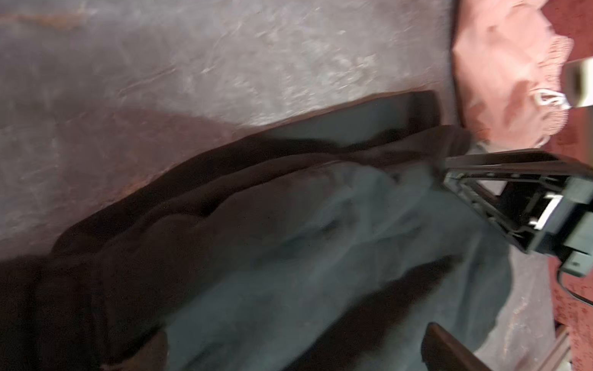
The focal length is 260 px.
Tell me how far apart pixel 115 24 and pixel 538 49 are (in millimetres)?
605

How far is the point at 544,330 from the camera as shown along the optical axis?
0.505 metres

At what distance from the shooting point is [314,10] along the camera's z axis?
0.822 feet

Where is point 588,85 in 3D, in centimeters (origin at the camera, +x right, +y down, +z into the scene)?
(20.5, -6.5, 18.2)

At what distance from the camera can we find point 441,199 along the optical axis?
0.873ft

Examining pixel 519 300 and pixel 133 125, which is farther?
pixel 519 300

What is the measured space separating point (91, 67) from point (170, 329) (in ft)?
0.490

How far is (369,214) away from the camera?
208mm

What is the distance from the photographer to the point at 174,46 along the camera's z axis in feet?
0.599

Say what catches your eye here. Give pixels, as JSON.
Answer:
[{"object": "black shorts", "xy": [289, 262]}]

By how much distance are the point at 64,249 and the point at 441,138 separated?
1.075ft

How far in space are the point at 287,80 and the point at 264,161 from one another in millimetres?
74

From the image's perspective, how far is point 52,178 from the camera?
0.144 m

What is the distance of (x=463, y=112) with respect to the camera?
14.73 inches

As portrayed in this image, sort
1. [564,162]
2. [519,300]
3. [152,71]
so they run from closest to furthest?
[152,71] < [564,162] < [519,300]

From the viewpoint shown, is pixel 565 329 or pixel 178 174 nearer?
pixel 178 174

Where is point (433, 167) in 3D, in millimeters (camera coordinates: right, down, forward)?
(133, -16, 252)

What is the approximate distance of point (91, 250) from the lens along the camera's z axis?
0.470ft
